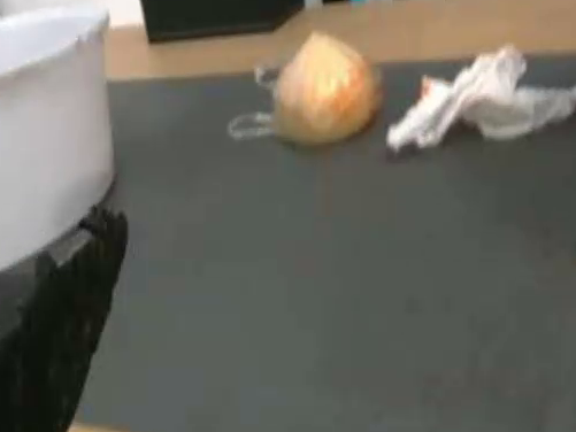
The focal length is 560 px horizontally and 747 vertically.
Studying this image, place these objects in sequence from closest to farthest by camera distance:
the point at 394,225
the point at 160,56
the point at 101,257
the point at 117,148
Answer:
the point at 101,257 → the point at 394,225 → the point at 117,148 → the point at 160,56

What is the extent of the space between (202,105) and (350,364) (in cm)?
34.8

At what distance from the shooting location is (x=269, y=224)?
351mm

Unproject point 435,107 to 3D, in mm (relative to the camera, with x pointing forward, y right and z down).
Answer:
(379, 100, -56)

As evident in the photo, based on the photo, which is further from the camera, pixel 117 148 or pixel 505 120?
pixel 117 148

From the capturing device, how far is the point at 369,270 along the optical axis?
292 mm

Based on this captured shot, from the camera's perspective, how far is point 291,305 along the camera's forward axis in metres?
0.284

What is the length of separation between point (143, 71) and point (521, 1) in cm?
45.8

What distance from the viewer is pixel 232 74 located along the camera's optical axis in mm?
615

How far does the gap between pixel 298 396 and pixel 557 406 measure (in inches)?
4.02

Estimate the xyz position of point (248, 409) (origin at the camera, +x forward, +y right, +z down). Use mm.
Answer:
(238, -17, 61)

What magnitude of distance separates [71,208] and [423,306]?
241 mm

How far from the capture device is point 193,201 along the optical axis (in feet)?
1.291

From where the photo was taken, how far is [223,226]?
0.360m

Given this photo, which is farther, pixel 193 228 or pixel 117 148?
pixel 117 148

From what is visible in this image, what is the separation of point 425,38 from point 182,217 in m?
0.343

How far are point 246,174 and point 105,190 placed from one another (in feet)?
0.343

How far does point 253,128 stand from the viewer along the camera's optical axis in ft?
1.571

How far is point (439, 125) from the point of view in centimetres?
38.0

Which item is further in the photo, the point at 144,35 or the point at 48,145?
the point at 144,35

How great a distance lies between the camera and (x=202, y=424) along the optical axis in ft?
0.778

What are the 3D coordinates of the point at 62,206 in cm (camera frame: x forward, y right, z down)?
(37.3, -14.7, -0.5)

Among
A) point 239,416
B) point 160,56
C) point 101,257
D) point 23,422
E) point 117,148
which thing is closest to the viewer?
point 23,422
